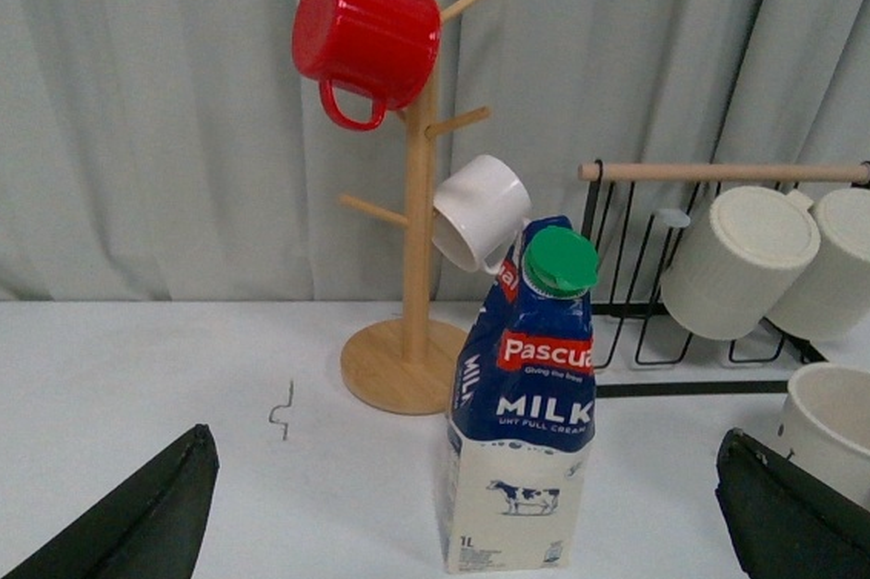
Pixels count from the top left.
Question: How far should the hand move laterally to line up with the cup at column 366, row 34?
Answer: left 2.7 cm

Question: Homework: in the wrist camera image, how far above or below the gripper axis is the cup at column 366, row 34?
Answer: up 2.8 cm

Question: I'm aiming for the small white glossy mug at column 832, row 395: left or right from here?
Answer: right

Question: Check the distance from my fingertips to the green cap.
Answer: 18.0 cm

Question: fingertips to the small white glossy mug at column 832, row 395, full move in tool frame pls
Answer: right 28.5 cm, down 19.1 cm, forward 24.8 cm

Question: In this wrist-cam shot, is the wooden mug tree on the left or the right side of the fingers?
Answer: left

